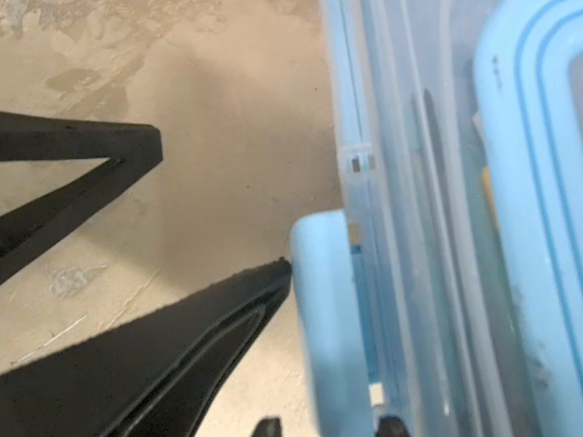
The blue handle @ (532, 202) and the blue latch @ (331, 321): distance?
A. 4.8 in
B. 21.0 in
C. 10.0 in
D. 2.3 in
D
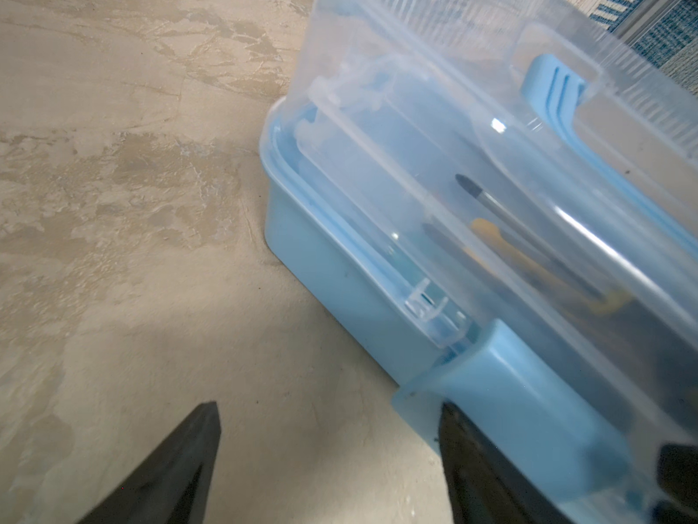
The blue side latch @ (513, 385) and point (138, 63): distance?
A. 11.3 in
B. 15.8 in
A
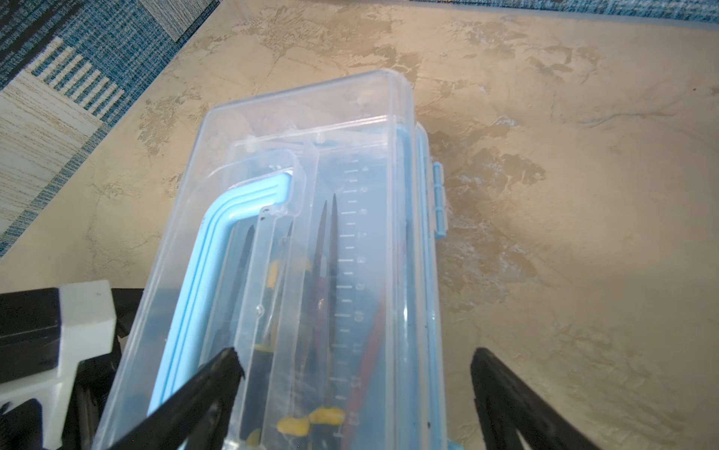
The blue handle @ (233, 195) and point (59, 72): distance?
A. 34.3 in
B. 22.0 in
B
